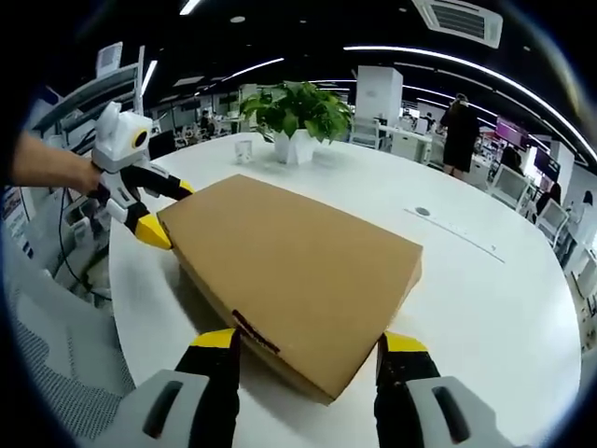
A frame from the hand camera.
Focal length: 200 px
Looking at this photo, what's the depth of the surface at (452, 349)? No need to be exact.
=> It's 16 centimetres away.
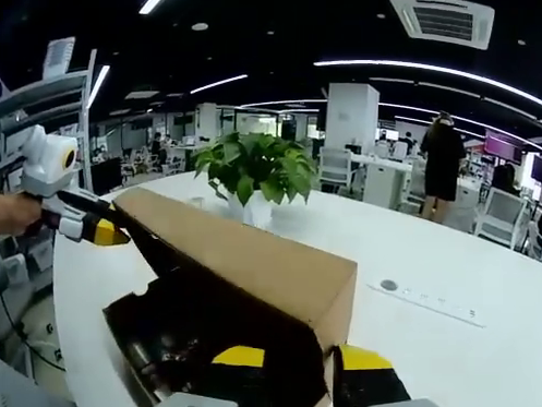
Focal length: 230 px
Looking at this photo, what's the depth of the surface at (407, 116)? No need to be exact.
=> It's 541 centimetres away.
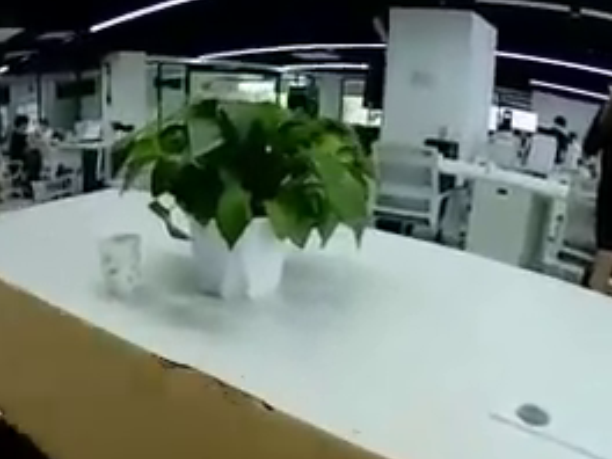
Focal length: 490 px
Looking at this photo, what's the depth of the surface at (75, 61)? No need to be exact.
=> It's 618 centimetres away.
